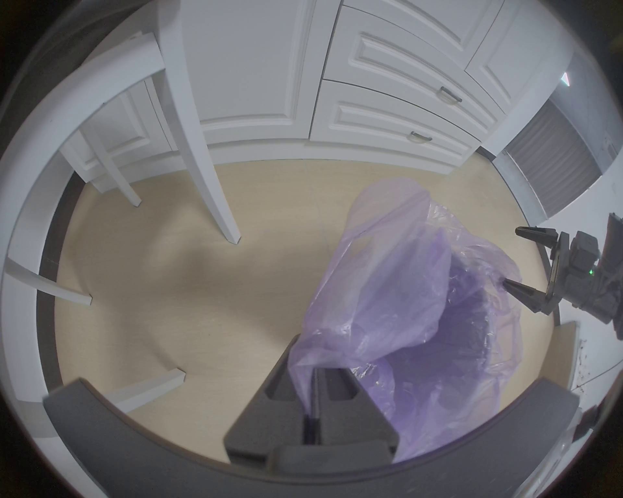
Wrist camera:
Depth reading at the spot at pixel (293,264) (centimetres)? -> 38.5 centimeters
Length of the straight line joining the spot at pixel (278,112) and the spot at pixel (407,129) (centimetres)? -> 41.6 centimeters
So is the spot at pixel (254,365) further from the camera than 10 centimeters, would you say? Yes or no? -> yes
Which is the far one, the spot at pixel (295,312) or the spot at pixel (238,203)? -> the spot at pixel (238,203)
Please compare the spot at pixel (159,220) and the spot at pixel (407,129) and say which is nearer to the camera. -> the spot at pixel (159,220)
